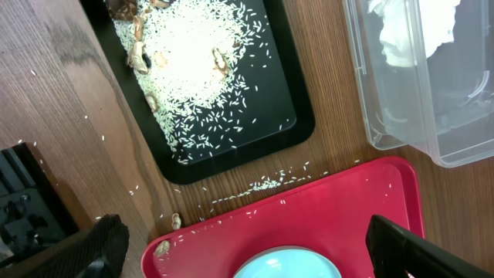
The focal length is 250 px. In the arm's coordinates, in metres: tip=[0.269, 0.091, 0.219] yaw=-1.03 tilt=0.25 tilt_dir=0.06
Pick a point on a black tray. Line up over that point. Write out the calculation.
Black tray: pixel (279, 104)
Spot straight below the gripper: (225, 123)
Gap right in the picture ~ 0.067 m
Gap up in the picture ~ 0.024 m
Picture right, in the arm's axes = (cos(yaw), sin(yaw)) = (cos(-1.03), sin(-1.03)) = (0.515, -0.857)
Picture up, in the arm's axes = (-sin(yaw), cos(yaw)) = (0.857, 0.515)
Move = gap right * picture right + gap up * picture up = 0.067 * (0.515, -0.857) + 0.024 * (0.857, 0.515) = (0.055, -0.045) m
New position = tip + move = (0.269, 0.091) + (0.055, -0.045) = (0.324, 0.046) m
Length of the move = sqrt(0.055**2 + (-0.045)**2) = 0.071 m
Lined up already (within 0.02 m)? 0.071 >= 0.02, so no
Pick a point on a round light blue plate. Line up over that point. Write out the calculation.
Round light blue plate: pixel (289, 262)
Spot straight below the gripper: (225, 123)
Gap right in the picture ~ 0.090 m
Gap up in the picture ~ -0.211 m
Picture right, in the arm's axes = (cos(yaw), sin(yaw)) = (cos(-1.03), sin(-1.03)) = (0.515, -0.857)
Picture up, in the arm's axes = (-sin(yaw), cos(yaw)) = (0.857, 0.515)
Move = gap right * picture right + gap up * picture up = 0.090 * (0.515, -0.857) + (-0.211) * (0.857, 0.515) = (-0.134, -0.186) m
New position = tip + move = (0.269, 0.091) + (-0.134, -0.186) = (0.135, -0.095) m
Length of the move = sqrt((-0.134)**2 + (-0.186)**2) = 0.229 m
Lined up already (within 0.02 m)? 0.229 >= 0.02, so no
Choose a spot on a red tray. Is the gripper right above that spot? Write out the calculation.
Red tray: pixel (314, 217)
Spot straight below the gripper: (225, 123)
Gap right in the picture ~ 0.128 m
Gap up in the picture ~ -0.142 m
Picture right, in the arm's axes = (cos(yaw), sin(yaw)) = (cos(-1.03), sin(-1.03)) = (0.515, -0.857)
Picture up, in the arm's axes = (-sin(yaw), cos(yaw)) = (0.857, 0.515)
Move = gap right * picture right + gap up * picture up = 0.128 * (0.515, -0.857) + (-0.142) * (0.857, 0.515) = (-0.056, -0.183) m
New position = tip + move = (0.269, 0.091) + (-0.056, -0.183) = (0.213, -0.092) m
Length of the move = sqrt((-0.056)**2 + (-0.183)**2) = 0.191 m
Lined up (within 0.02 m)? 0.191 >= 0.02, so no
